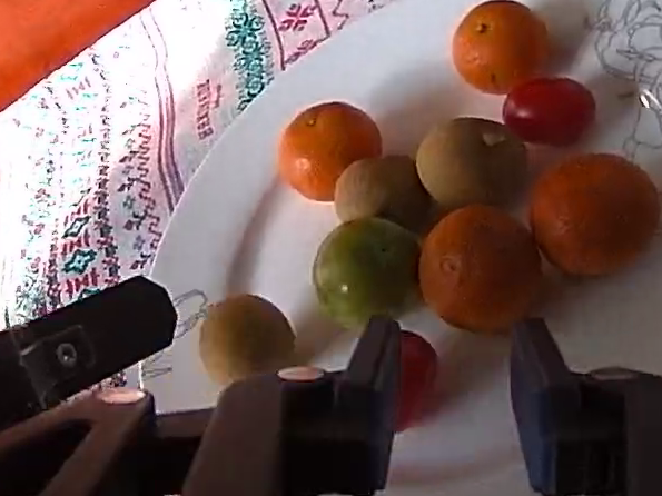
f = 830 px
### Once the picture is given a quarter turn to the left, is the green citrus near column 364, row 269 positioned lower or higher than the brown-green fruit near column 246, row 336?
higher

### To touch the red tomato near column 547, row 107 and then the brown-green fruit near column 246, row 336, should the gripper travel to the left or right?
left

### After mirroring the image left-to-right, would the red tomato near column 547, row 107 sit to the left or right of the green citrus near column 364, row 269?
left

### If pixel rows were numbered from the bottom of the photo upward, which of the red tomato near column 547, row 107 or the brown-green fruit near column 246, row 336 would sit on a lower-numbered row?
the brown-green fruit

